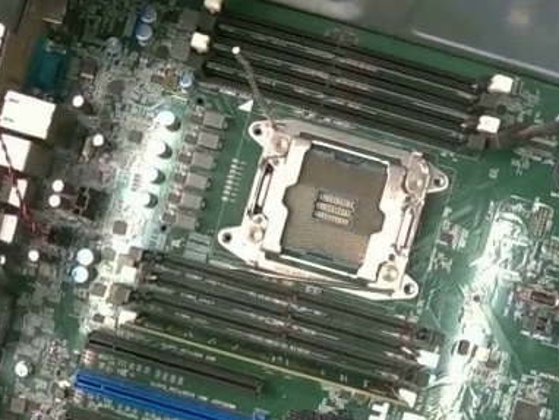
Calculate the distance from the processor socket at pixel (335, 208) to the similar green stick at pixel (277, 341). (in centimeters)
7.3
Where along the depth axis is the similar green stick at pixel (277, 341), counting from the camera in centimeters?
28.5
If I drew a straight line from the spot at pixel (268, 34) to the spot at pixel (312, 88), how long would it be in centimeters?
3.5
Estimate the distance that separates the spot at pixel (290, 109) and the spot at pixel (454, 303). (in centimeters)
12.8
How far off is the processor socket at pixel (335, 208) from whoever took this picture in centimeters?
28.9
